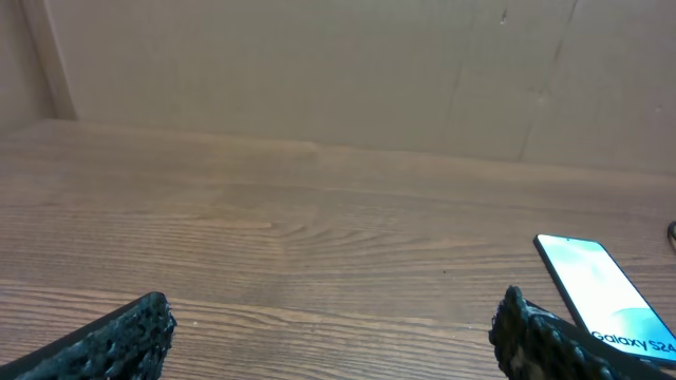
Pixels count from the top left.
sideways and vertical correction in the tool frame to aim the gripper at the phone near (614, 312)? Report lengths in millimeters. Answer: 255 right, 168 down
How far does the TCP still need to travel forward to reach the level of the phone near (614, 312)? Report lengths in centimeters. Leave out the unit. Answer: 16.2
